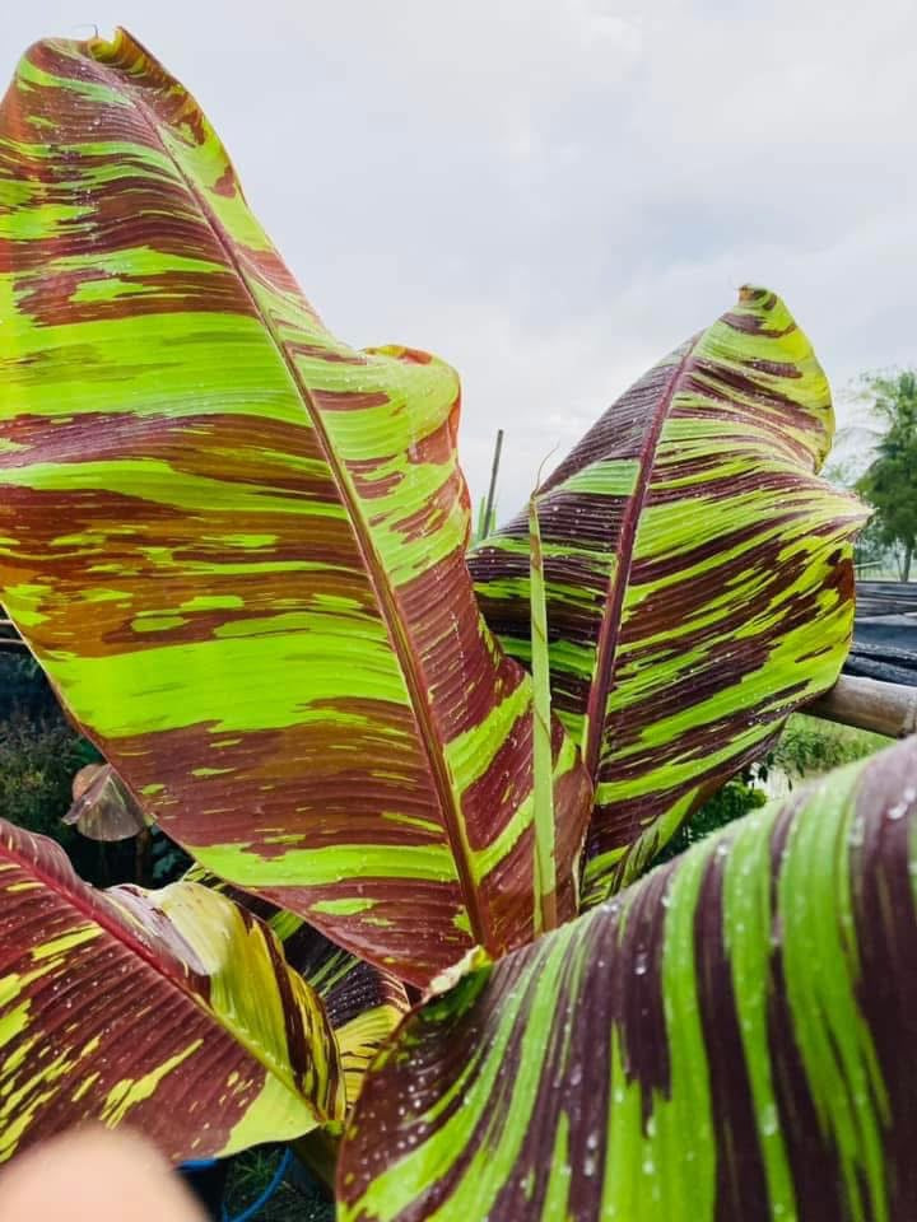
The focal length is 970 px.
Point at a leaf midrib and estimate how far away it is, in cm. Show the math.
Pixel: (361, 544)
Edge pixels: (93, 60), (488, 945)
Span in the image = √((488 − 93)² + (945 − 60)²) = 969 px
Physical span ≈ 68.3 cm
Distance = focal length × physical span ÷ span in the image = 970 × 68.3 ÷ 969 = 68.4 cm
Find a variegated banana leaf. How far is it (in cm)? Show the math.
Pixel: (684, 574)
Edge pixels: (592, 900), (760, 289)
Span in the image = √((760 − 592)² + (900 − 289)²) = 634 px
Physical span ≈ 53.8 cm
Distance = focal length × physical span ÷ span in the image = 970 × 53.8 ÷ 634 = 82.3 cm
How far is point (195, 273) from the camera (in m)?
0.701
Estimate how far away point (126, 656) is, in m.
0.628
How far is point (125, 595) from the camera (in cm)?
62.9
